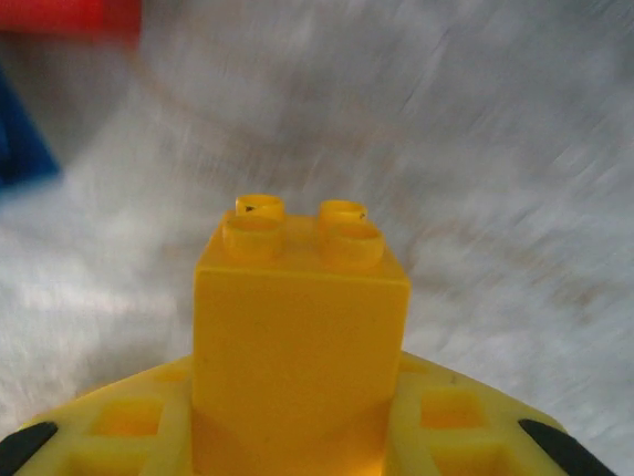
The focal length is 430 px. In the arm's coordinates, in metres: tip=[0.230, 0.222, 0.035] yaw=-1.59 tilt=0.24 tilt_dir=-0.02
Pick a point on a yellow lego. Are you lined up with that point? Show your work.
Yellow lego: pixel (301, 311)
Spot straight below the gripper: (286, 374)
Error right in the image ≈ 0.003 m
Error up in the image ≈ 0.025 m
Image right, in the arm's axes = (cos(yaw), sin(yaw)) = (cos(-1.59), sin(-1.59)) = (-0.019, -1.000)
Image up, in the arm's axes = (-sin(yaw), cos(yaw)) = (1.000, -0.019)
Move = error right × image right + error up × image up = 0.003 × (-0.019, -1.000) + 0.025 × (1.000, -0.019) = (0.025, -0.003) m
Target = tip + move = (0.230, 0.222) + (0.025, -0.003) = (0.255, 0.219) m
Distance to move = √(0.025² + (-0.003)²) = 0.025 m
Lined up (within 0.02 m)? 0.025 ≥ 0.02, so no
